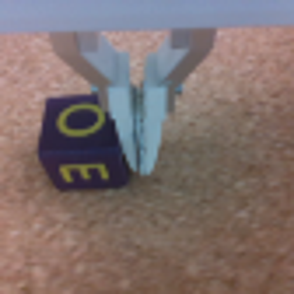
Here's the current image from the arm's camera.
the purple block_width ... 3.4 centimetres
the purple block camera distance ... 15.7 centimetres
